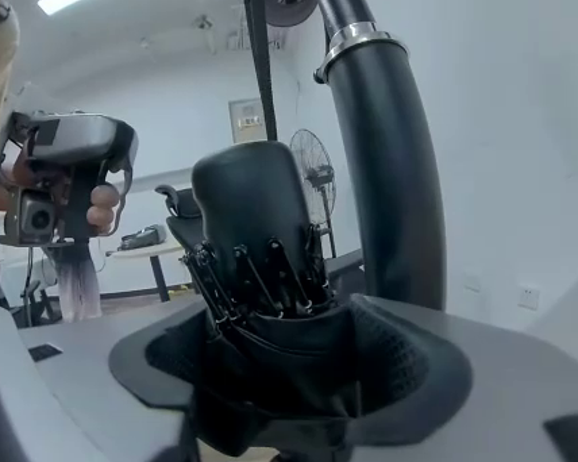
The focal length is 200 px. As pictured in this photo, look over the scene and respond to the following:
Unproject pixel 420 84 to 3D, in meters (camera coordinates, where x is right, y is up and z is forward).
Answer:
(0.683, 0.714, 0.766)

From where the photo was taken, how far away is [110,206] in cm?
12.4

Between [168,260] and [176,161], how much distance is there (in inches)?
52.14

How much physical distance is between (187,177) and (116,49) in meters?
2.018

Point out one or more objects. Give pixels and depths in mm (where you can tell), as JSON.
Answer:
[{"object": "coat stand", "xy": [380, 158], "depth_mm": 89}, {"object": "flat black strap", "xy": [255, 50]}]

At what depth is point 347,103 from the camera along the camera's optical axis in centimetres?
9.1

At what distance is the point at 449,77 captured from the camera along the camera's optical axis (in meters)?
0.607

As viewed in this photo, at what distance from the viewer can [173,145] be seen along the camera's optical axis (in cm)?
220.4

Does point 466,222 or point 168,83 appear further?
point 168,83

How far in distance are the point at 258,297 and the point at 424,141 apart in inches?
4.31

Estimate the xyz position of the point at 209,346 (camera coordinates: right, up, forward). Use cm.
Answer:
(-3.7, -5.7, 9.1)

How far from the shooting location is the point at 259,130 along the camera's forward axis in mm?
2435

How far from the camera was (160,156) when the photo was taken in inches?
86.00

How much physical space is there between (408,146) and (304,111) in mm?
2706

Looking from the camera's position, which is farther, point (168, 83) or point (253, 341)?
point (168, 83)

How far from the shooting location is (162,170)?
222.1cm

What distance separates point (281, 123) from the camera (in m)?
2.455

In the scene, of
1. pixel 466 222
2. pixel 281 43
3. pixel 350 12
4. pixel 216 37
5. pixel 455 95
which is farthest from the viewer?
pixel 281 43
